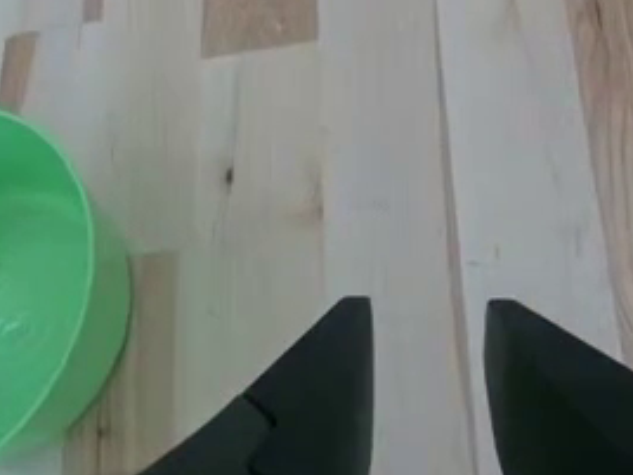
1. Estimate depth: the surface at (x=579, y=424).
Roughly 0.072 meters
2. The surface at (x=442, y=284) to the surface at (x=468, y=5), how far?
Roughly 0.101 meters
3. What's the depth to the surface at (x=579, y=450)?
Roughly 0.073 meters
